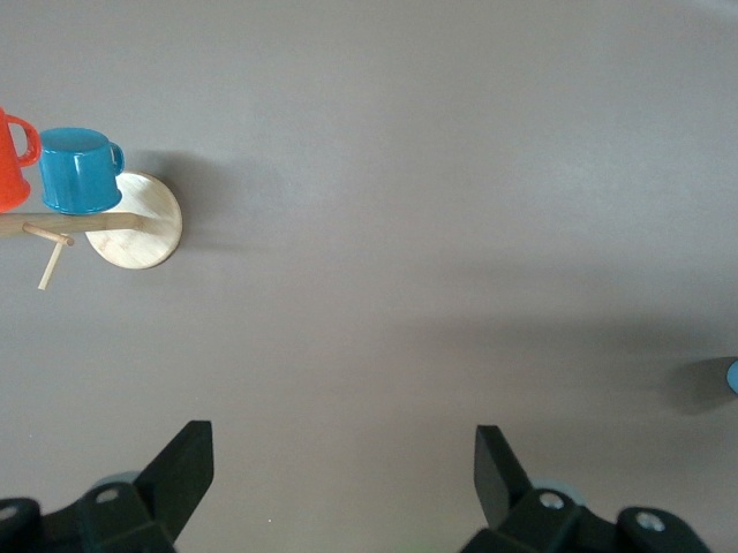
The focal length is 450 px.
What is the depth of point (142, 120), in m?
0.584
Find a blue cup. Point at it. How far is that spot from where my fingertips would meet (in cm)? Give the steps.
Where the fingertips would meet: pixel (344, 450), depth ≈ 16.4 cm
Blue cup: pixel (81, 164), depth ≈ 44.2 cm
Forward = object depth - fingertip depth = 44.2 - 16.4 = 27.8 cm
Right of the fingertips ≈ -28.0 cm
Down from the fingertips ≈ -17.9 cm
Straight-line distance = √(forward² + right² + down²) = √(27.8² + (-28.0)² + (-17.9)²) = 43.3 cm
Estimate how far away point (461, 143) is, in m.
0.589
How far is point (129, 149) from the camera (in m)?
0.591
